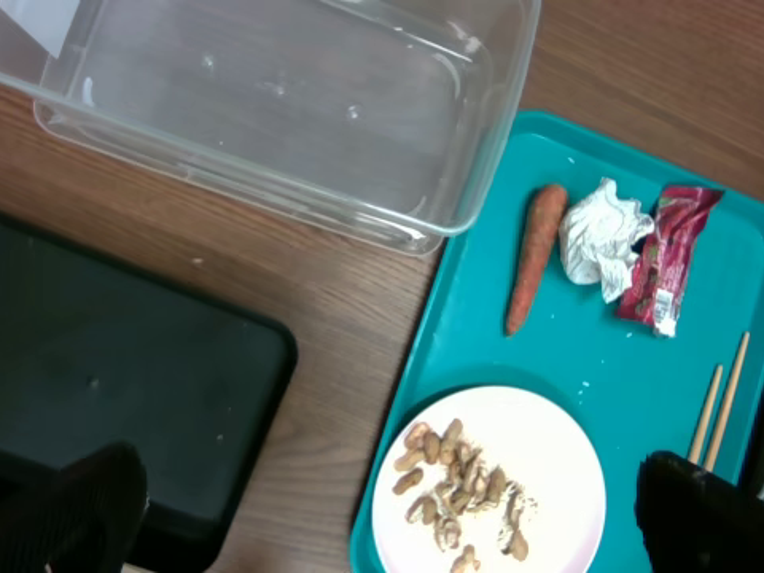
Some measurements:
<question>quick one: in the image, would the red wrapper go down or up to get to the orange carrot?</question>
<answer>up</answer>
<question>Is the gripper to the right or left of the orange carrot in the image?</question>
<answer>left</answer>
<question>The red wrapper left or right of gripper?</question>
<answer>right</answer>
